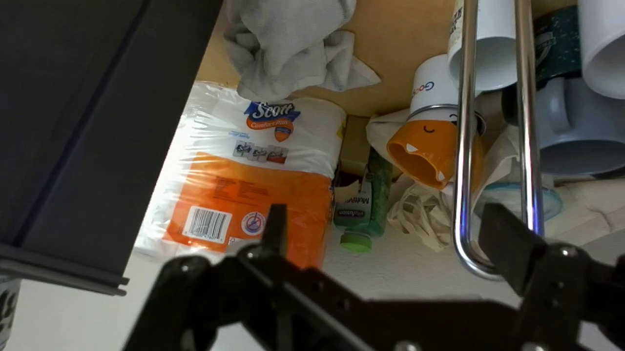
[INFO] depth of the point at <425, 47>: 46.9 centimeters
[INFO] pixel of the grey cloth: <293, 49>
